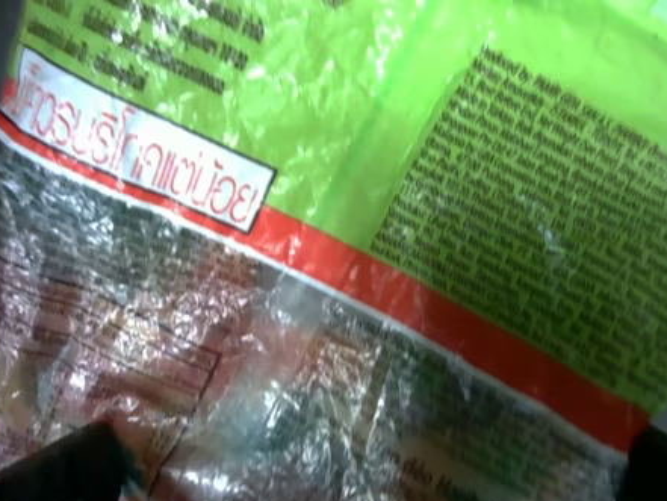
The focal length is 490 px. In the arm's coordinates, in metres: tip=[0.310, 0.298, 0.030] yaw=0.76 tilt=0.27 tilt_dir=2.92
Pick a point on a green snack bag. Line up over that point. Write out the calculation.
Green snack bag: pixel (389, 233)
Where the gripper would land: (363, 447)
Gap right in the picture ≈ 0.005 m
Gap up in the picture ≈ 0.043 m
Picture right, in the arm's axes = (cos(yaw), sin(yaw)) = (cos(0.76), sin(0.76)) = (0.725, 0.689)
Picture up, in the arm's axes = (-sin(yaw), cos(yaw)) = (-0.689, 0.725)
Move = gap right × picture right + gap up × picture up = 0.005 × (0.725, 0.689) + 0.043 × (-0.689, 0.725) = (-0.026, 0.035) m
Target = tip + move = (0.310, 0.298) + (-0.026, 0.035) = (0.284, 0.333) m
Distance to move = √((-0.026)² + 0.035²) = 0.044 m
Lined up to begin with (within 0.02 m)? 0.044 ≥ 0.02, so no
